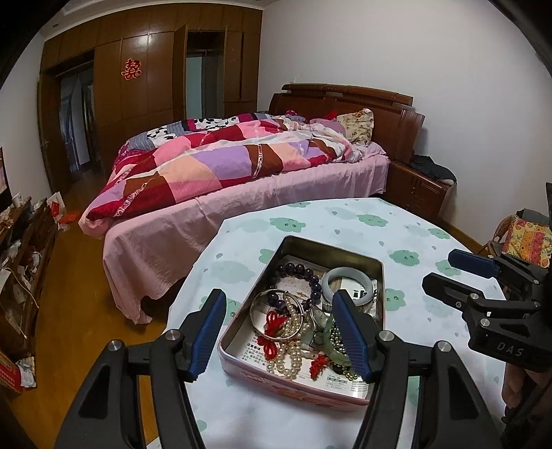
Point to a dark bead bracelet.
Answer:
(304, 273)

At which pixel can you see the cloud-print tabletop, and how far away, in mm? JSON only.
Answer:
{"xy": [407, 242], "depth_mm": 375}

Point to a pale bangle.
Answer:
[348,280]

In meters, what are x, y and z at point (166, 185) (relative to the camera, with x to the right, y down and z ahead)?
(-0.428, -0.199, 0.715)

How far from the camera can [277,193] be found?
958 millimetres

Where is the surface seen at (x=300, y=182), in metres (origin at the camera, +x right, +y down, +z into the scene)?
(0.110, -0.274, 1.029)

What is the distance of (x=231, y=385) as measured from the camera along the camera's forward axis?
0.542 ft

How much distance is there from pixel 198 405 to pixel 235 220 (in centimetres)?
33.3

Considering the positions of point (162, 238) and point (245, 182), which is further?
point (245, 182)

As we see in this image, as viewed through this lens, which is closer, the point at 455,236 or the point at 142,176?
the point at 142,176

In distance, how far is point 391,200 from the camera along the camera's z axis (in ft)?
5.124

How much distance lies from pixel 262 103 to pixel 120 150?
8.121ft

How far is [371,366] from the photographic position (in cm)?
6.1

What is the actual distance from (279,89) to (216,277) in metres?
3.216

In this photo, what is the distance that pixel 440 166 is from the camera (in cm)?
132.0

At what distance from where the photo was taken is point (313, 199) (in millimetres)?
1110

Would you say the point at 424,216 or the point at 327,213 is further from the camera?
the point at 424,216

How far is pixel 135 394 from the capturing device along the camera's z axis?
50 mm

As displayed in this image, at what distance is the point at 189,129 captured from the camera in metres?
1.626

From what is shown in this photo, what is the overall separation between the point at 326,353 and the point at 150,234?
0.711 m
